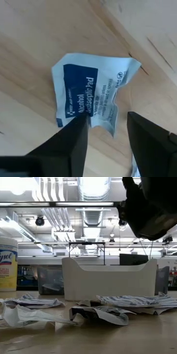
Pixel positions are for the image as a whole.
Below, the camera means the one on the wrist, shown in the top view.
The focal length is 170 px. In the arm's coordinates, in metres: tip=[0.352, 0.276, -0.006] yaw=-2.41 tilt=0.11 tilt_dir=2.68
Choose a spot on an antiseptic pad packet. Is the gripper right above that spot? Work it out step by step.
Antiseptic pad packet: pixel (91, 95)
Going straight down, the gripper lands at: (111, 121)
Error right in the picture ≈ -0.012 m
Error up in the picture ≈ 0.021 m
Picture right, in the arm's axes = (cos(yaw), sin(yaw)) = (cos(-2.41), sin(-2.41)) = (-0.744, -0.668)
Picture up, in the arm's axes = (-sin(yaw), cos(yaw)) = (0.668, -0.744)
Move = error right × picture right + error up × picture up = -0.012 × (-0.744, -0.668) + 0.021 × (0.668, -0.744) = (0.023, -0.008) m
New position = tip + move = (0.352, 0.276) + (0.023, -0.008) = (0.375, 0.268) m
Length of the move = √(0.023² + (-0.008)²) = 0.024 m
Lined up (within 0.02 m)? 0.024 ≥ 0.02, so no
